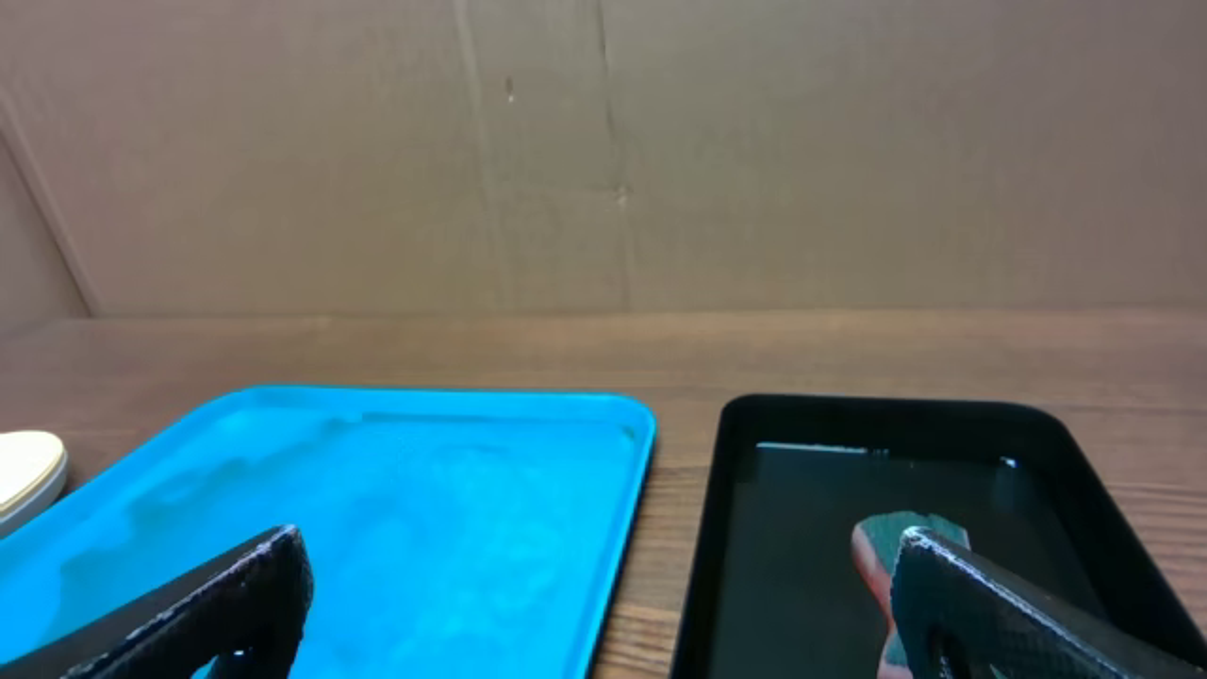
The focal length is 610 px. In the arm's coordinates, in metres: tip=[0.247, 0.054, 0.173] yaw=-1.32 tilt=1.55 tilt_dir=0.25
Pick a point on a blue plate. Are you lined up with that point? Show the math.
Blue plate: at (459, 493)
Going straight down, the gripper lands: below the picture
Gap right in the picture ≈ -0.118 m
Gap up in the picture ≈ 0.252 m
Picture right, in the arm's axes = (cos(yaw), sin(yaw)) = (cos(-1.32), sin(-1.32)) = (0.248, -0.969)
Picture up, in the arm's axes = (-sin(yaw), cos(yaw)) = (0.969, 0.248)
Move = gap right * picture right + gap up * picture up = -0.118 * (0.248, -0.969) + 0.252 * (0.969, 0.248) = (0.215, 0.177) m
Target = tip + move = (0.247, 0.054) + (0.215, 0.177) = (0.462, 0.231) m
Distance to move = sqrt(0.215^2 + 0.177^2) = 0.278 m
Lined up (within 0.02 m)? 0.278 >= 0.02, so no
